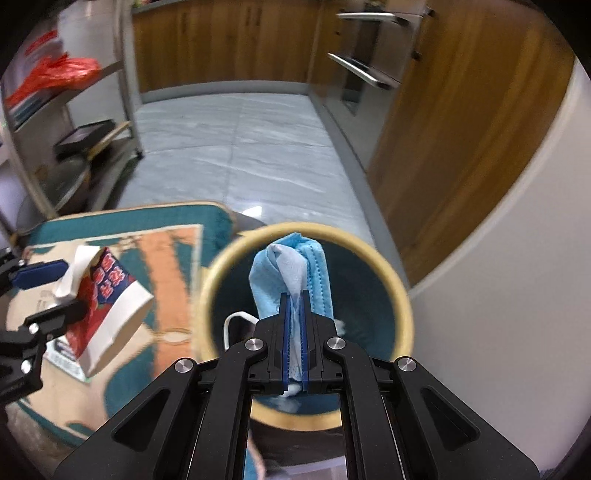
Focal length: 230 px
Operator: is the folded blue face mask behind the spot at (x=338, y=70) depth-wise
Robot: no
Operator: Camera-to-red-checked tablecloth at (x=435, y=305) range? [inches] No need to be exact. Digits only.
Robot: not in the image
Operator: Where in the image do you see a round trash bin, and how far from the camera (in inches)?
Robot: (x=400, y=295), 11 inches
